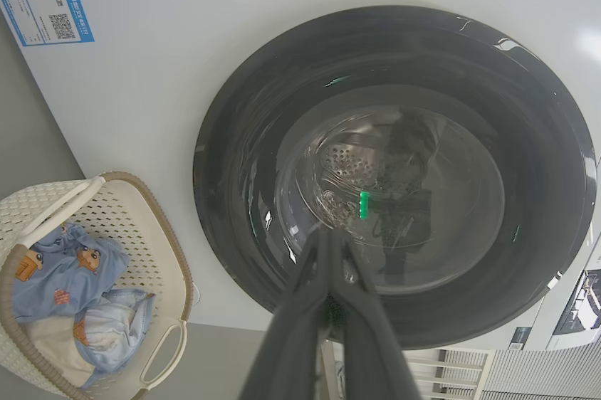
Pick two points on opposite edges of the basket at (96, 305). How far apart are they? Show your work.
Real span ≈ 30.3 cm
Edges: (1, 201), (164, 379)
Span in pixels = √((164 − 1)² + (379 − 201)²) = 241 px
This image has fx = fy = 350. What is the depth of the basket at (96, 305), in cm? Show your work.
Distance from the camera = focal length × real span / span in pixels = 350 × 30.3 / 241 = 44.0 cm
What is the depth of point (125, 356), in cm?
45.9
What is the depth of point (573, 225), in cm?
38.3
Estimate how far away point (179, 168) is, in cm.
45.8
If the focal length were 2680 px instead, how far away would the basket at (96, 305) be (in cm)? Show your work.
Distance from the camera = focal length × real span / span in pixels = 2680 × 30.3 / 241 = 336.9 cm
